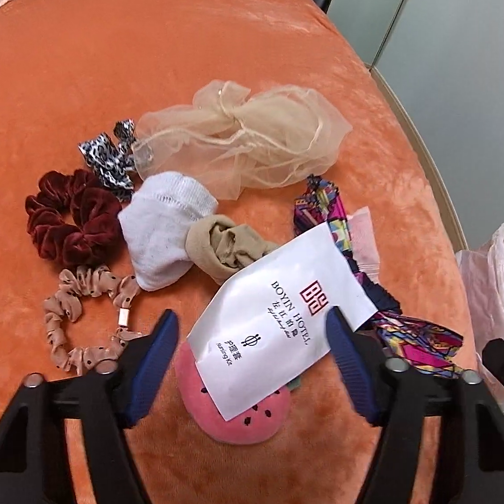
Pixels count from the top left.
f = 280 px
> If a hand at the photo's centre reaches for the beige tulle scrunchie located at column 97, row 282, does it go right or left?
left
> If this picture were rotated 90 degrees counterclockwise, which of the beige tulle scrunchie or the white sock located at column 169, row 201 would be further left?
the white sock
> Does the left side of the frame lie nearer to the beige tulle scrunchie than the right side does?
yes
